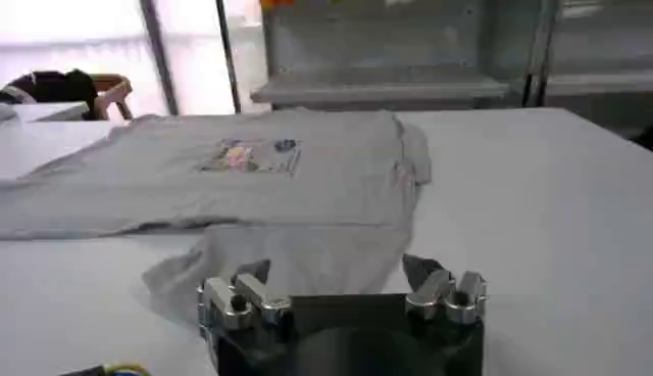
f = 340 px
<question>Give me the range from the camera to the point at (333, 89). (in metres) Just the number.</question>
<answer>1.225</answer>
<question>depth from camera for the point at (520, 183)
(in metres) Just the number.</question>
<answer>0.395</answer>
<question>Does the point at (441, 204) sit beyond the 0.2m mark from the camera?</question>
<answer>Yep.</answer>
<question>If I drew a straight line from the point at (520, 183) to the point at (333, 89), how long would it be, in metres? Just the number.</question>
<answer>0.932</answer>
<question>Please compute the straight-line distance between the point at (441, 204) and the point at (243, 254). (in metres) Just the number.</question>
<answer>0.211</answer>
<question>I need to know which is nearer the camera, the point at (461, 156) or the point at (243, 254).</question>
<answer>point at (243, 254)</answer>
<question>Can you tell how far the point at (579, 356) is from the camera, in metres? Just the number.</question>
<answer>0.199</answer>
